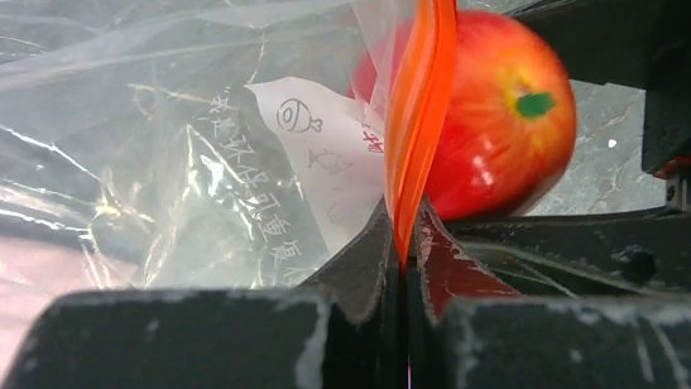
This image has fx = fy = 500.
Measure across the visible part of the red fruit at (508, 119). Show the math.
Actual size ~ 5.9 cm
Endpoints: (491, 212), (525, 28)
Apparent size = sqrt((525 - 491)**2 + (212 - 28)**2) = 187 px
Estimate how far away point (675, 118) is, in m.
0.169
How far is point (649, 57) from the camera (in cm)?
18.4
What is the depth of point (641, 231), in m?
0.114
